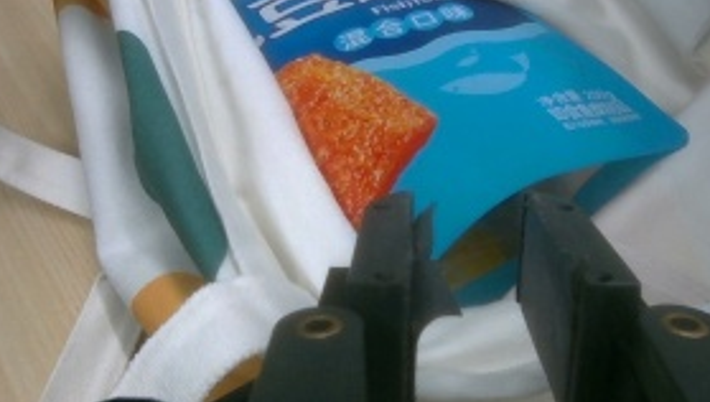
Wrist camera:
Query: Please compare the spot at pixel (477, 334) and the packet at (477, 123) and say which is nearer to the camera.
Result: The spot at pixel (477, 334).
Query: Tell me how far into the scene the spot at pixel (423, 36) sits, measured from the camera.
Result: Approximately 8.3 inches.
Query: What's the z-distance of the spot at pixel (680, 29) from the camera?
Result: Approximately 8.3 inches.
